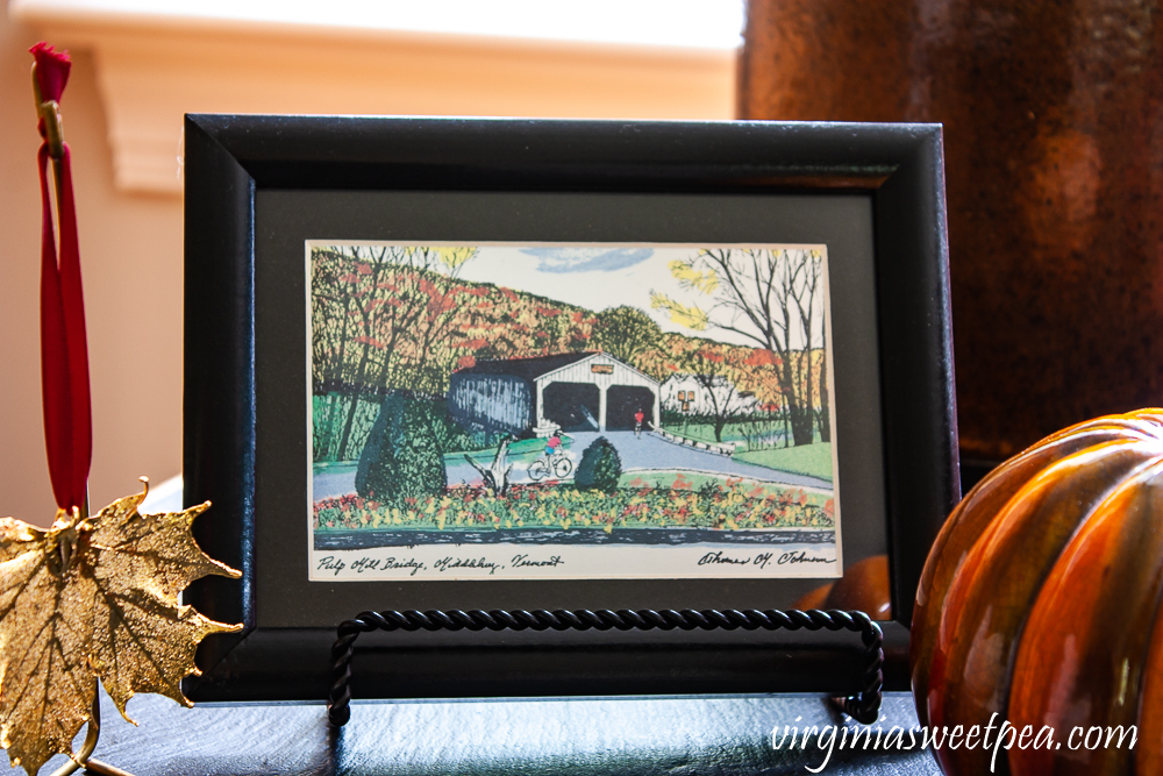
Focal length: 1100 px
How long is the red velvet ribbon at its longest point?
My estimate is 11.9 centimetres.
What is the direct line distance between the red velvet ribbon located at (62, 339) and the black wire easel stand located at (606, 623)?
It's about 16.2 centimetres.
What's the actual width across the framed postcard?
22.0 centimetres wide.
